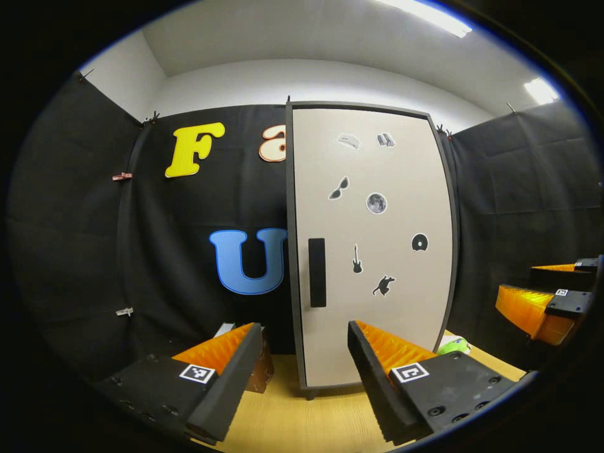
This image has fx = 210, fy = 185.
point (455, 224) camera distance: 385 mm.
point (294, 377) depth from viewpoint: 590 mm.
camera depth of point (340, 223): 394 mm.
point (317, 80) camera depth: 954 mm.
